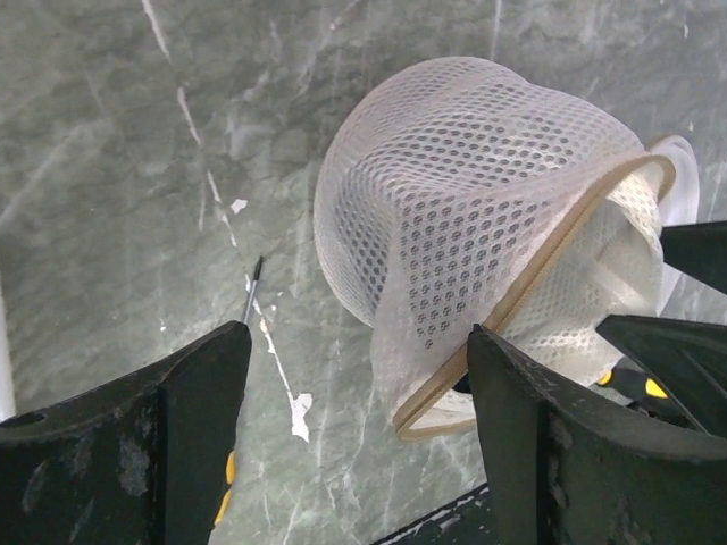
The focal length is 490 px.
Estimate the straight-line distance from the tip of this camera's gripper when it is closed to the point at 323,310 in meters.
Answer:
0.143

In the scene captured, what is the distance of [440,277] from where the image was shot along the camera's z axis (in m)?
0.165

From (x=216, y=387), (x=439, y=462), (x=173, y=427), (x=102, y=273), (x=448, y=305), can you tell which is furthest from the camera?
(x=439, y=462)

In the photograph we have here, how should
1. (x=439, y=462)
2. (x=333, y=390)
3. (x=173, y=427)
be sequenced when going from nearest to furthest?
(x=173, y=427) → (x=333, y=390) → (x=439, y=462)

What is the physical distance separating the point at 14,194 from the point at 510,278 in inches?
8.70

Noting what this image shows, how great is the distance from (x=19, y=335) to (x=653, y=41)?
42.0cm

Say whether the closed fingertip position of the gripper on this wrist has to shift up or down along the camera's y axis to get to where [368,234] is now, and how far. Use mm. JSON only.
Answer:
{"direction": "up", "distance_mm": 33}

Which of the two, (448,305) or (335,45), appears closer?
(448,305)

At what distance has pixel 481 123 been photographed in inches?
7.50

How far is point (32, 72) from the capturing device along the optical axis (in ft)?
0.713

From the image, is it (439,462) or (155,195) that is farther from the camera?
(439,462)

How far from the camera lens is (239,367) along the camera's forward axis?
13.7cm

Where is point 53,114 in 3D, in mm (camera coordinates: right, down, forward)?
(-140, -72, 224)

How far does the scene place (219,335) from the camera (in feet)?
0.417

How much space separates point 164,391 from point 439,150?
0.134m

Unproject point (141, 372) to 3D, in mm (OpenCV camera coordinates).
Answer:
(-46, 21, 102)

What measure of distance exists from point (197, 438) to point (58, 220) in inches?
7.02

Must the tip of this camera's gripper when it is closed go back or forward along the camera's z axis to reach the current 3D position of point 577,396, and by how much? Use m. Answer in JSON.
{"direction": "back", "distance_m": 0.060}

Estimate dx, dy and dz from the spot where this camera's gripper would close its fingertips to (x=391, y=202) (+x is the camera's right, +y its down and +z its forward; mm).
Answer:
(12, -43, 25)

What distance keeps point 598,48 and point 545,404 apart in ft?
1.019

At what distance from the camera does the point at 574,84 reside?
12.34 inches

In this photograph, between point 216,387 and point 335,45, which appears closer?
point 216,387

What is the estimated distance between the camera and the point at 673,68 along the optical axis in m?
0.338

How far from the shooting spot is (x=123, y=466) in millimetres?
76

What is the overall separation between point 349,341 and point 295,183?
101 mm

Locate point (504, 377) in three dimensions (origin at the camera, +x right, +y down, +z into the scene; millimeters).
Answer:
(30, 22, 102)

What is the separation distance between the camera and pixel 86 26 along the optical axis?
22.0 cm
